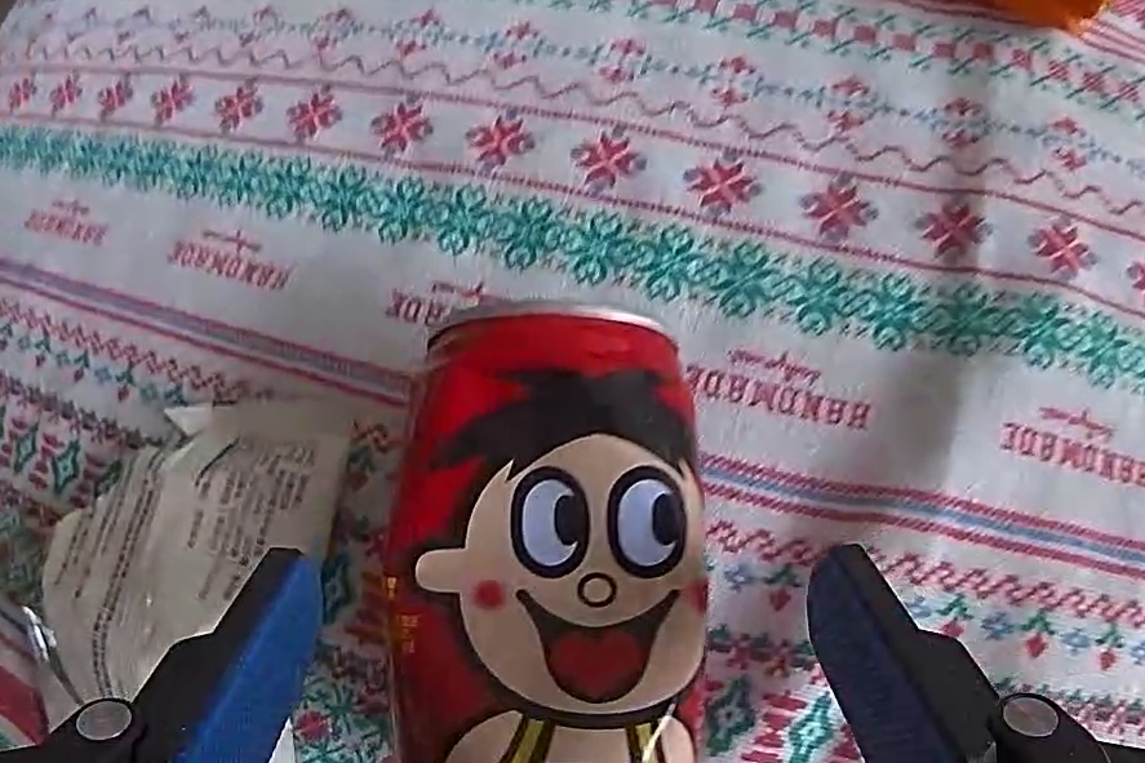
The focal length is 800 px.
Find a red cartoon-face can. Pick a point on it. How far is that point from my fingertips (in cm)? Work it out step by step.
Where the fingertips would meet: at (574, 571), depth ≈ 12.9 cm
Red cartoon-face can: at (544, 576), depth ≈ 11.8 cm
Ahead = object depth - fingertip depth = 11.8 - 12.9 = -1.1 cm
Right of the fingertips ≈ -0.5 cm
Down from the fingertips ≈ -0.2 cm
Distance = √(ahead² + right² + down²) = √((-1.1)² + (-0.5)² + (-0.2)²) = 1.2 cm
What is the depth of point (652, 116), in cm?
19.3
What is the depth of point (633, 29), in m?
0.204
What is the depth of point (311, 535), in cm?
16.2
